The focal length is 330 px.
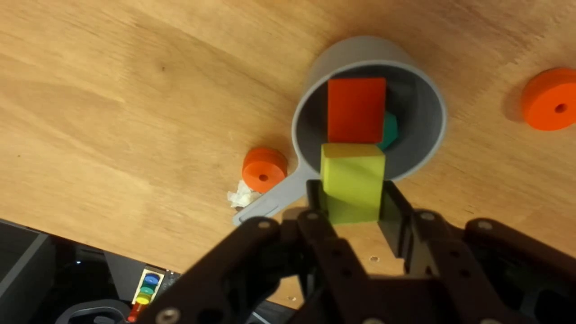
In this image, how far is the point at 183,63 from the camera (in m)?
0.230

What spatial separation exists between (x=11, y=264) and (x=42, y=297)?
41.9 cm

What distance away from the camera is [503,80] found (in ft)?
0.729

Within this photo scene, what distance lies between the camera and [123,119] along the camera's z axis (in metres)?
0.265

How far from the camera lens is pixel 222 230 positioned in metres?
0.349

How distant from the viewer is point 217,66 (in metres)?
0.230

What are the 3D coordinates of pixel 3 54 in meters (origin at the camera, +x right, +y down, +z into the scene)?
(-0.204, -0.078, 0.236)

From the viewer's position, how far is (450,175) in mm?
279

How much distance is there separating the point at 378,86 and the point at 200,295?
127mm

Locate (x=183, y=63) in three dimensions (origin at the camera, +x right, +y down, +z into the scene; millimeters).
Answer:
(-74, -70, 230)

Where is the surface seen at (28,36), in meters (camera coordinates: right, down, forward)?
(-0.178, -0.087, 0.226)

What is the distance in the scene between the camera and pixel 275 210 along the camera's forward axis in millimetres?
238

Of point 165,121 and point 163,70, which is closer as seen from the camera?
point 163,70

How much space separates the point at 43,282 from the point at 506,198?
178.7cm

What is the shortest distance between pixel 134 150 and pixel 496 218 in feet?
1.095

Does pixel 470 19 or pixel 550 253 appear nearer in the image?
pixel 550 253

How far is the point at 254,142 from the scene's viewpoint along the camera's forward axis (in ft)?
0.889

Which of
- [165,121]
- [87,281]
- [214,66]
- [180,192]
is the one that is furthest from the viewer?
[87,281]

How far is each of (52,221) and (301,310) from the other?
0.379 meters

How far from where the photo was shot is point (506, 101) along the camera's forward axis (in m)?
0.232

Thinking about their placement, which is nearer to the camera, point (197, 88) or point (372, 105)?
point (372, 105)

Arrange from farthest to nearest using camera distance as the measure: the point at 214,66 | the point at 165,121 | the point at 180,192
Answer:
the point at 180,192 → the point at 165,121 → the point at 214,66

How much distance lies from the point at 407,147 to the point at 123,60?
0.668ft
